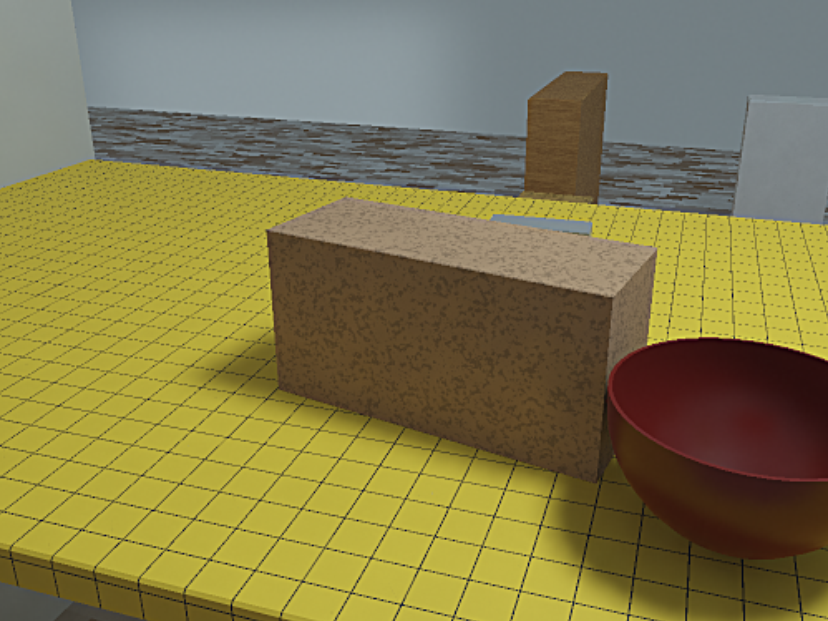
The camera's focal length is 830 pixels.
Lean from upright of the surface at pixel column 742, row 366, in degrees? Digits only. 7
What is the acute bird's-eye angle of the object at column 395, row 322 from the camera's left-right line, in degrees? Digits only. 30
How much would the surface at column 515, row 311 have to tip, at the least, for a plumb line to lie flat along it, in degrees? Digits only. 0
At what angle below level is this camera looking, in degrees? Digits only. 24
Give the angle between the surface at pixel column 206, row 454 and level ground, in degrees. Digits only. 0
